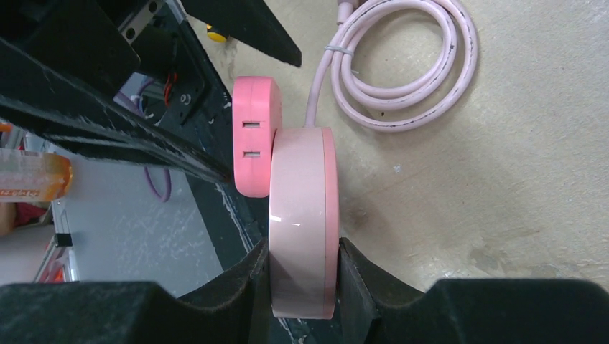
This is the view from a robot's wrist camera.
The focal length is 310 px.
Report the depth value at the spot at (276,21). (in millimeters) 149 mm
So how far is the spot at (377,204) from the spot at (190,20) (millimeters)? 345 mm
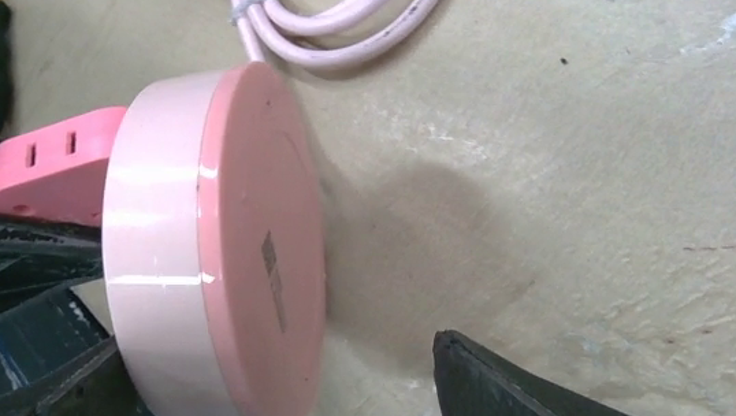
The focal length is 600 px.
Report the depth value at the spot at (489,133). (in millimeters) 207 mm
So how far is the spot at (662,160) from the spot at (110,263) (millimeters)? 153 mm
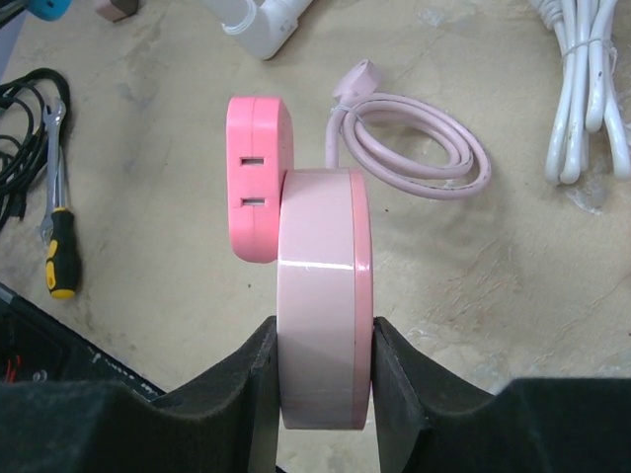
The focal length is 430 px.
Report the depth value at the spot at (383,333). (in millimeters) 116 mm
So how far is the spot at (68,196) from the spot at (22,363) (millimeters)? 186 mm
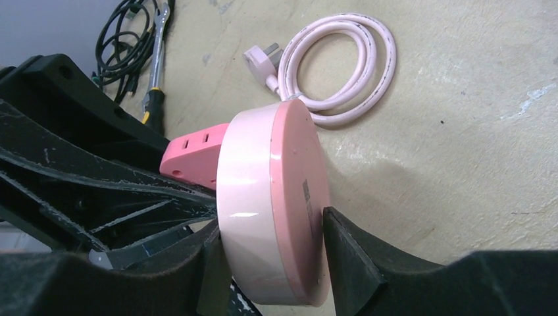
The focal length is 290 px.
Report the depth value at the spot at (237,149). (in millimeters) 112 mm
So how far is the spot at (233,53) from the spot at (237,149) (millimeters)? 260 mm
